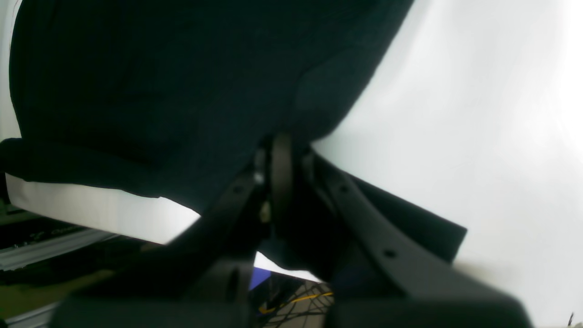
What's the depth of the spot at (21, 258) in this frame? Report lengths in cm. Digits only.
76.4
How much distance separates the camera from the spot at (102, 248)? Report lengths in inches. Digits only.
36.5
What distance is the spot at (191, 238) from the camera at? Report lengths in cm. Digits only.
6.3
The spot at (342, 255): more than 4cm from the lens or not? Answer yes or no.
yes
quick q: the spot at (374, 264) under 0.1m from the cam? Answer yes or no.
yes
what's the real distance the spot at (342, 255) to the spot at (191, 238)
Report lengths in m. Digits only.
0.042
